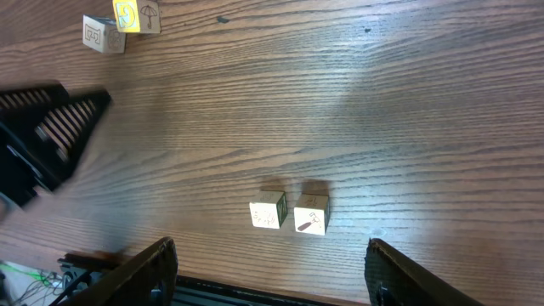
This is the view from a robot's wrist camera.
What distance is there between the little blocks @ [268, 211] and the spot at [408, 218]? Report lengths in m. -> 0.138 meters
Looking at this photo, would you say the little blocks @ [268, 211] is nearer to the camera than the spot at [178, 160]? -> yes
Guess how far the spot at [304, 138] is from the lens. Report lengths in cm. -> 27.8 centimeters
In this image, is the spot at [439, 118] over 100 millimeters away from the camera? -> yes
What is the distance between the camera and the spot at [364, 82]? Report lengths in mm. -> 240 millimeters
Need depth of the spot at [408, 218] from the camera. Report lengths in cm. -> 26.7 centimeters
